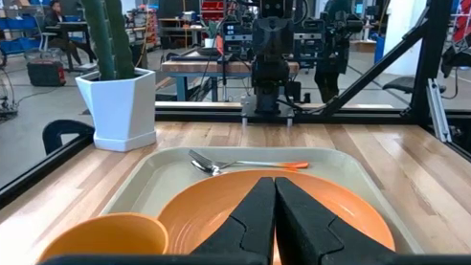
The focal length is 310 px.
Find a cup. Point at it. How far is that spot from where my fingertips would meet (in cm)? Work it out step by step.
Where the fingertips would meet: pixel (277, 192), depth ~ 11.0 cm
Cup: pixel (108, 236), depth ~ 22.8 cm
Ahead = object depth - fingertip depth = 22.8 - 11.0 = 11.8 cm
Right of the fingertips ~ -11.3 cm
Down from the fingertips ~ 5.3 cm
Straight-line distance = sqrt(ahead**2 + right**2 + down**2) = sqrt(11.8**2 + (-11.3)**2 + 5.3**2) = 17.2 cm
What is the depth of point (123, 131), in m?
0.581
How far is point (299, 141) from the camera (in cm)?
64.7
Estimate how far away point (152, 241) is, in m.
0.228
